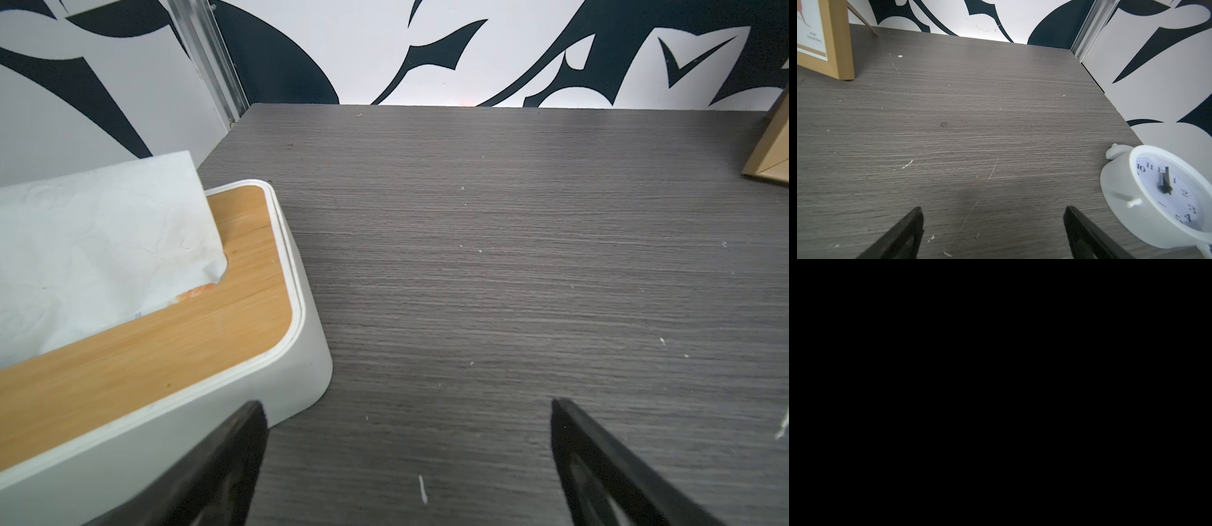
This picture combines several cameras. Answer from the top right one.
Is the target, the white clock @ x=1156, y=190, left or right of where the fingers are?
Right.
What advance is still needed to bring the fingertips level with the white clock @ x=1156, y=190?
~3.9 cm.
